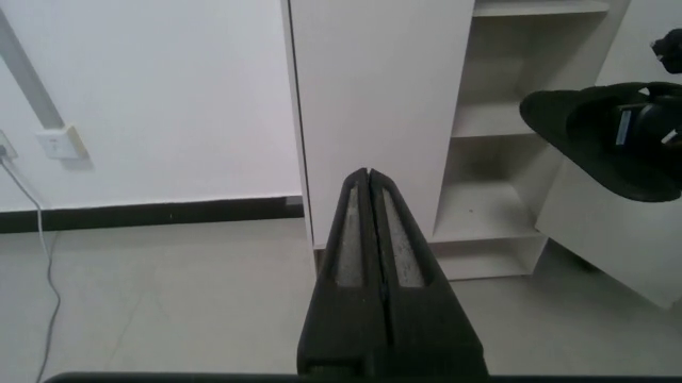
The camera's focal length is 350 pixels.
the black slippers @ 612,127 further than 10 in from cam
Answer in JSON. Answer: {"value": true}
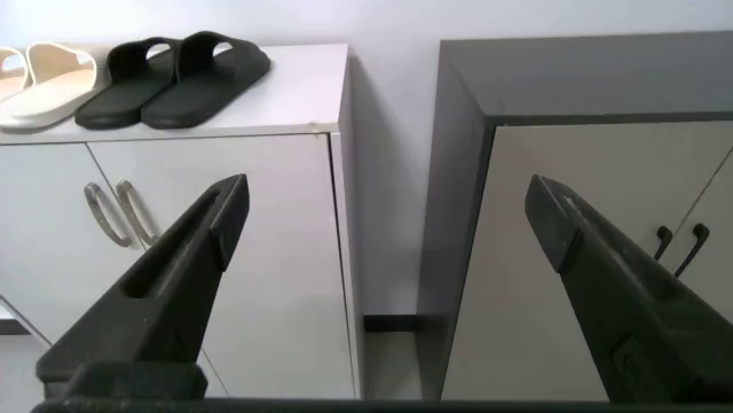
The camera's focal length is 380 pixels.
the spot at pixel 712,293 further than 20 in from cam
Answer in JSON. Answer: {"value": true}
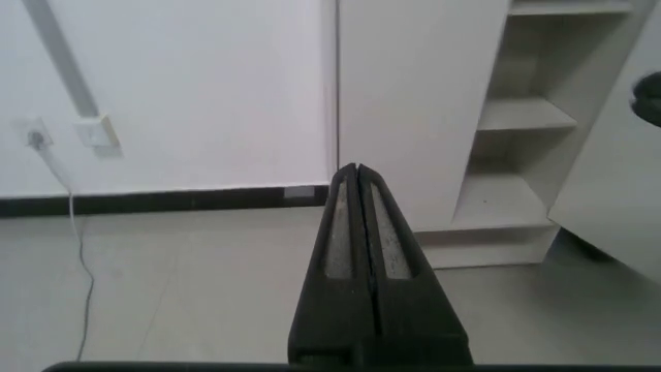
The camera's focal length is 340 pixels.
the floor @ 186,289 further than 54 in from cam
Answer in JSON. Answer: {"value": false}
